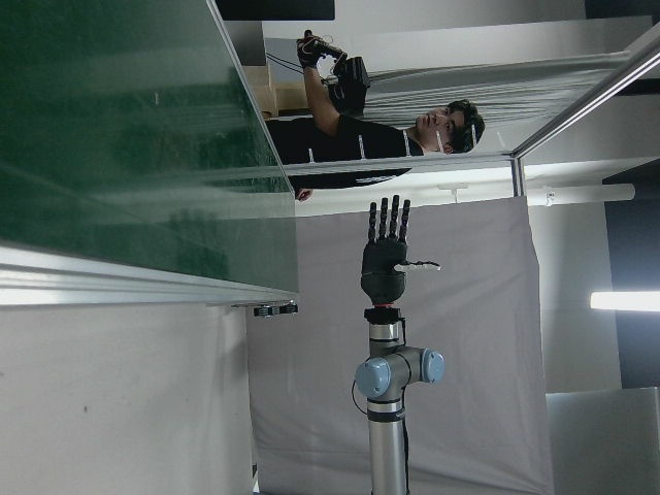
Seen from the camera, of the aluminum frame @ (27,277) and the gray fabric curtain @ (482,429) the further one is the gray fabric curtain.
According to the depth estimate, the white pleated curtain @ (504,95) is 264.4 centimetres from the camera.
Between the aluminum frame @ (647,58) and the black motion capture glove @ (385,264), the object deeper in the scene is the black motion capture glove.
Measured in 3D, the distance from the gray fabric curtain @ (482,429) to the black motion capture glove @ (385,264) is 71.6 centimetres.
